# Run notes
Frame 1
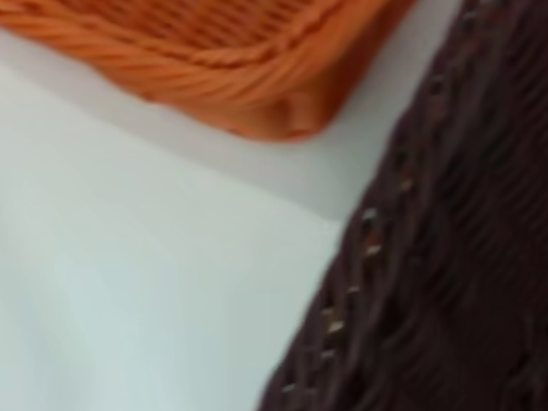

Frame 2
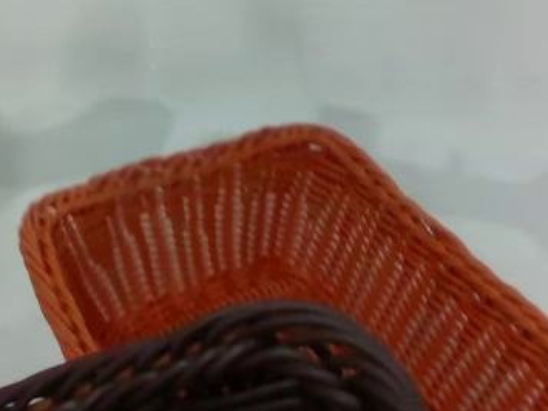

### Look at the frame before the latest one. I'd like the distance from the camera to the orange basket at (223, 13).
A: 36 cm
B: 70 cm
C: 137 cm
A

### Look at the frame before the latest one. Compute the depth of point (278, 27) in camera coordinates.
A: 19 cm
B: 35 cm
B

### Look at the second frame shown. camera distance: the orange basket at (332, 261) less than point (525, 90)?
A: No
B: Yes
B

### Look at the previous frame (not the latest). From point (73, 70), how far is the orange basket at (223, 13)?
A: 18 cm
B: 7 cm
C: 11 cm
B

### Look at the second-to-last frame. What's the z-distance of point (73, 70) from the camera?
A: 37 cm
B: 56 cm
A

